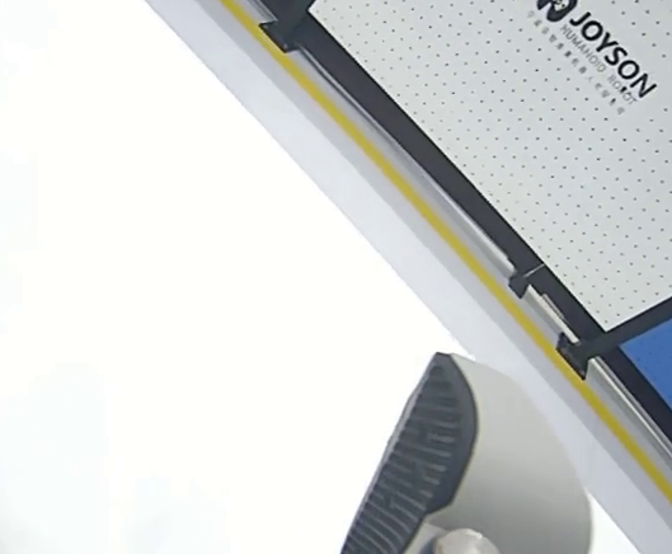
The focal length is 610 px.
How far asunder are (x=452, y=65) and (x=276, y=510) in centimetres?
167.7

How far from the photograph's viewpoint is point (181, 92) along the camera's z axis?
300mm

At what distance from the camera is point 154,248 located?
0.738 ft

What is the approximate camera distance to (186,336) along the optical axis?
0.692 feet

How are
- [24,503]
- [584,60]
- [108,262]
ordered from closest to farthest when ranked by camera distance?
[24,503], [108,262], [584,60]

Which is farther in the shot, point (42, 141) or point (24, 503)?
point (42, 141)

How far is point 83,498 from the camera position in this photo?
15.1 cm

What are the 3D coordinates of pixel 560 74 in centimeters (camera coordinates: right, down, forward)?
(50.0, -45.4, 166.1)

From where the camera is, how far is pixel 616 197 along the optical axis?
1.727 meters

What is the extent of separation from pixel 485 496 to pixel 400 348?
0.697 ft

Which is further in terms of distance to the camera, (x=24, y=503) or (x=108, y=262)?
(x=108, y=262)

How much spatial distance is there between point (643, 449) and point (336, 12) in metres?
1.467

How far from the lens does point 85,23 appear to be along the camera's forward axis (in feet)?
0.920

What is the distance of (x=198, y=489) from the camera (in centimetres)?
17.9

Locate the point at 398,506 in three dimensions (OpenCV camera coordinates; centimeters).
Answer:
(0.9, 3.4, 9.3)

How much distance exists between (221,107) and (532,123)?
60.13 inches

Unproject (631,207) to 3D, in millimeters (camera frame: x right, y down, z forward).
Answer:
(674, -147, 1719)

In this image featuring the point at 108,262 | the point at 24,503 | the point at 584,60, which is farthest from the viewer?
the point at 584,60

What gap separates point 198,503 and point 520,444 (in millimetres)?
117

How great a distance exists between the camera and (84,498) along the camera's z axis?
0.495ft

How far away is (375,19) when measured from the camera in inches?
69.14

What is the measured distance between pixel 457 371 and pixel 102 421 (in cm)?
11.3
